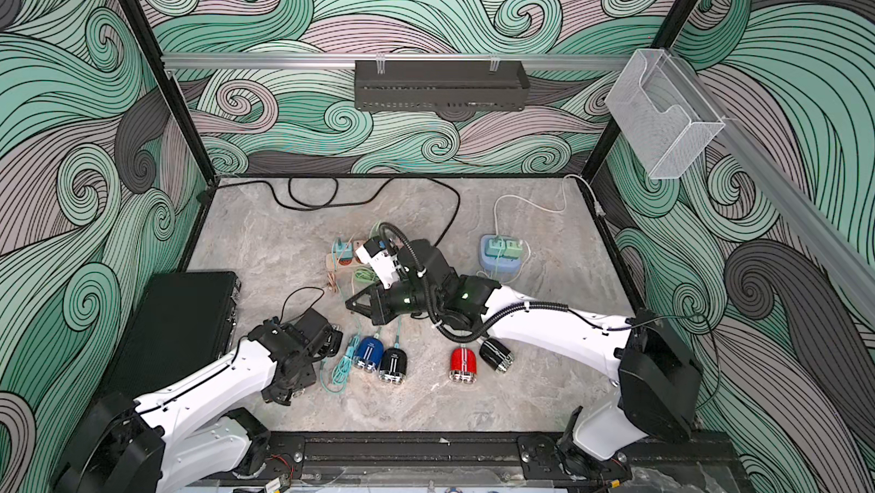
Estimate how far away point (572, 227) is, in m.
1.114
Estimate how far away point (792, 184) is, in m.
0.650
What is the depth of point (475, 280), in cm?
61.3
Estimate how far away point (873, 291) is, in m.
0.527
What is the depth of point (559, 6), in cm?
88.9
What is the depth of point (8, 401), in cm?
60.2
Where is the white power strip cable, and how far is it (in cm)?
(601, 211), 118.9 cm
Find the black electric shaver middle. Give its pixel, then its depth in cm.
(394, 366), 83.5 cm
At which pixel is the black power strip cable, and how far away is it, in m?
(315, 192), 1.203 m
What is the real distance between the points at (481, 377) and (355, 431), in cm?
28.5
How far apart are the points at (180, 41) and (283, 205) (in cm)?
48.3
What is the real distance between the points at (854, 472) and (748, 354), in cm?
19.9
